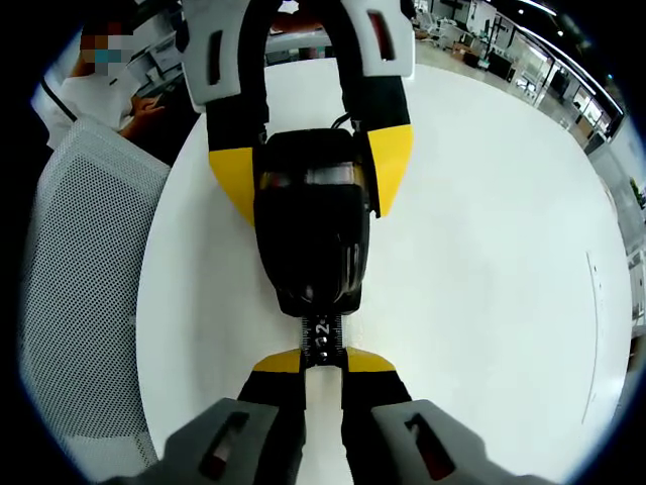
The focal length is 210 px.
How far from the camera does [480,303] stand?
127 millimetres

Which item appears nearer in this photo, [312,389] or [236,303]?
[312,389]

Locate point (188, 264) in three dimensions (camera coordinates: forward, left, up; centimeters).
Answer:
(15.0, 11.4, -1.1)

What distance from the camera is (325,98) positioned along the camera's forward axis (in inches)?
8.77

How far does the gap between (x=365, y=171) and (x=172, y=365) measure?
19.2 cm

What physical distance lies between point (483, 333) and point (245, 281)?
181 mm

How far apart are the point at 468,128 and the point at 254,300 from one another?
1.021 feet

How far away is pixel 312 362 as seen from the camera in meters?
0.110

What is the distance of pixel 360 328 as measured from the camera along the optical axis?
12.8cm

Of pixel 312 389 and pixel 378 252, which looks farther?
pixel 378 252

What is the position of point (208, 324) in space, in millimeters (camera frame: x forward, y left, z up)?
(132, 86, -54)

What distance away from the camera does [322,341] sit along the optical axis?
0.114 metres

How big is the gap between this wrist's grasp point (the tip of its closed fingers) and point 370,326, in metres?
0.028

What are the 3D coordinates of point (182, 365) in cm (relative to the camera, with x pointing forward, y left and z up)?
(12.0, 11.2, -8.9)

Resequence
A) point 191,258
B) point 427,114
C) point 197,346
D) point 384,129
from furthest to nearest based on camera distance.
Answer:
1. point 427,114
2. point 191,258
3. point 197,346
4. point 384,129

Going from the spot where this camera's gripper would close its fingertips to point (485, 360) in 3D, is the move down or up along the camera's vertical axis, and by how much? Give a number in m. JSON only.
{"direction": "down", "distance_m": 0.020}

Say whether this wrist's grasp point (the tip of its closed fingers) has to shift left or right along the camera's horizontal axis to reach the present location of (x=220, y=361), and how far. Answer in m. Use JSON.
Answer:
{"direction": "left", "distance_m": 0.078}

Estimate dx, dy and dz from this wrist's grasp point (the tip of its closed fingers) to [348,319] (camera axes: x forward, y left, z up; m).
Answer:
(0.005, -0.010, 0.018)

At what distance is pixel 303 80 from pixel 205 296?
1.047 ft

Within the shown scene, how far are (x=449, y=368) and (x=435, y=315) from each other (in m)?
0.041

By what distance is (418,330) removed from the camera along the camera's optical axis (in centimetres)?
12.5

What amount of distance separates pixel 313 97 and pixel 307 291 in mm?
257

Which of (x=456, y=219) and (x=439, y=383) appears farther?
(x=456, y=219)

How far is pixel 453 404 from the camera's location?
102mm

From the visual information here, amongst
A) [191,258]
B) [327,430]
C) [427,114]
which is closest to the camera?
[327,430]

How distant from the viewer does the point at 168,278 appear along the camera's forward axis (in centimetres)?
14.6

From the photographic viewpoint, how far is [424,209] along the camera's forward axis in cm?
15.7
